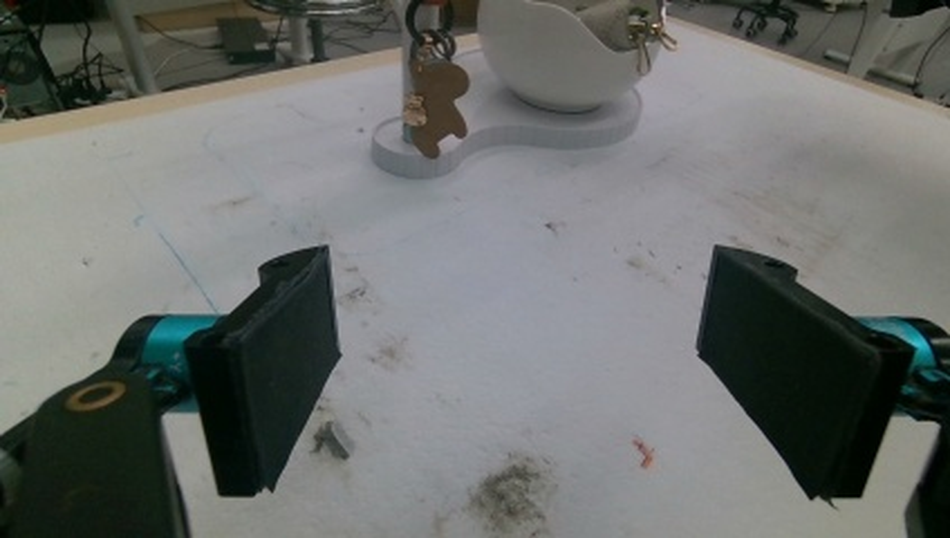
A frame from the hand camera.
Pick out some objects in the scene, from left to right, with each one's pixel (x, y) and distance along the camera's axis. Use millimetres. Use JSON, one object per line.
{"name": "brown bear keychain", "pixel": [431, 113], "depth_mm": 277}
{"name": "white bowl", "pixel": [543, 54], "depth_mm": 320}

